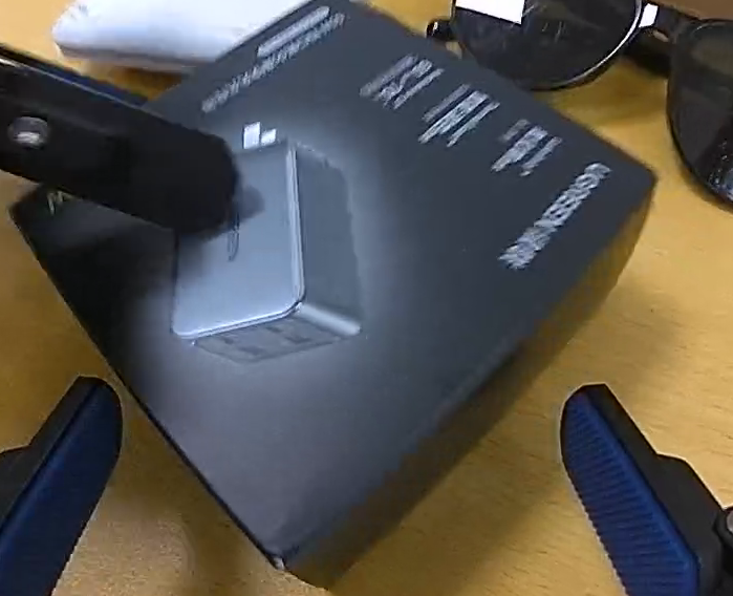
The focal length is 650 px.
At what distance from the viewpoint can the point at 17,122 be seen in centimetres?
8.5

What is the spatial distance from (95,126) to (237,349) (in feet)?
0.144

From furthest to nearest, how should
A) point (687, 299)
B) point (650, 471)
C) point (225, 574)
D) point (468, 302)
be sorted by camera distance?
point (687, 299) → point (225, 574) → point (468, 302) → point (650, 471)

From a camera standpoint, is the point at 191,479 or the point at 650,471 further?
the point at 191,479

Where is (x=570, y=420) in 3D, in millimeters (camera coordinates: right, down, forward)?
(38, 24, 117)

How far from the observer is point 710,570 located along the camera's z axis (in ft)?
0.229

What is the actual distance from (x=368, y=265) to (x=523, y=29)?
0.114 m

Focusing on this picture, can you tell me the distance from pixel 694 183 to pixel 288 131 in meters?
0.121

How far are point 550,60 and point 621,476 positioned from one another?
135 mm

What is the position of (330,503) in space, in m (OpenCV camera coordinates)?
(-0.005, 0.032, 0.096)

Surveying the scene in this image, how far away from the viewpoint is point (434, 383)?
0.339 feet

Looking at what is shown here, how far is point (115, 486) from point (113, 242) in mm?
62

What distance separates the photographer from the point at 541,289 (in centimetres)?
10.9

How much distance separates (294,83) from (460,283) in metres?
0.061

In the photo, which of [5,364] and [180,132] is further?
[5,364]

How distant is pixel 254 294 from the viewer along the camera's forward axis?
10.8 cm

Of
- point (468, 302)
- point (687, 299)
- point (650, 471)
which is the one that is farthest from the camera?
point (687, 299)

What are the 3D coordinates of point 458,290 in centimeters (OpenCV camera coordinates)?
(1.6, -0.1, 11.0)

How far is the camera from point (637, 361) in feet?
0.486

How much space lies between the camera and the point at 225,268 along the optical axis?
0.112m

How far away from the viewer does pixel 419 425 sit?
0.101 metres

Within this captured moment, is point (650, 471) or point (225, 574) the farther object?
point (225, 574)

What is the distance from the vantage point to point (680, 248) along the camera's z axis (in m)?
0.161
